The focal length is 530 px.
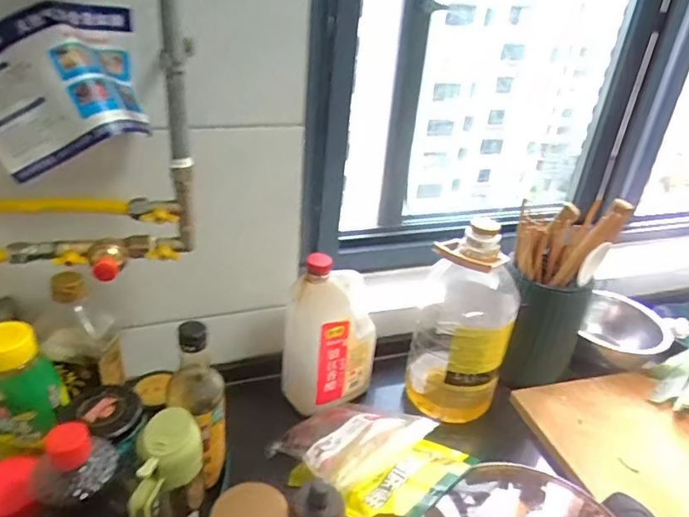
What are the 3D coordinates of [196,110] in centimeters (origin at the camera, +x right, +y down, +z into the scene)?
(-25.6, -25.7, 91.2)

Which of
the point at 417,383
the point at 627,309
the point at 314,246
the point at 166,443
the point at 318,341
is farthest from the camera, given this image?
the point at 627,309

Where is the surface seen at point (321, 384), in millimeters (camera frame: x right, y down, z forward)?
(-35, 187, 787)

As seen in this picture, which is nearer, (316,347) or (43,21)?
(43,21)

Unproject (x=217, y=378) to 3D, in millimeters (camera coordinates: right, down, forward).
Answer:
(-144, 135, 597)

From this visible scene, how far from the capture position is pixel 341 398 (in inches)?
32.44

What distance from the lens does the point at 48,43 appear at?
54.3cm

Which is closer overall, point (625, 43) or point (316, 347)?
point (316, 347)

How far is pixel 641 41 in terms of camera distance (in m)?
0.892

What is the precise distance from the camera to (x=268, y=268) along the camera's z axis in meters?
0.944

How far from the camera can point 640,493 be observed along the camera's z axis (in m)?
0.730

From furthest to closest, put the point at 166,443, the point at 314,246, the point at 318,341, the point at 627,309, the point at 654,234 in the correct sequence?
1. the point at 654,234
2. the point at 627,309
3. the point at 314,246
4. the point at 318,341
5. the point at 166,443

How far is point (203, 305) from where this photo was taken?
1022mm

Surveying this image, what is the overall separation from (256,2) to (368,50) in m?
0.359

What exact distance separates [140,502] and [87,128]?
1.258ft

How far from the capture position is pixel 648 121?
1062mm

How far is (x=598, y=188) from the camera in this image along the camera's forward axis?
1.134 metres

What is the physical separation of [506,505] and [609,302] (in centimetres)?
53.0

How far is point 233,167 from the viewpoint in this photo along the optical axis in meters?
0.812

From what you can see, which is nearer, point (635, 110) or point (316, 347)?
point (316, 347)

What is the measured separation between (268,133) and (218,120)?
23.3 centimetres

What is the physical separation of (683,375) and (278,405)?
700 mm

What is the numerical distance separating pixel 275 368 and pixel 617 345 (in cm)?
65.3
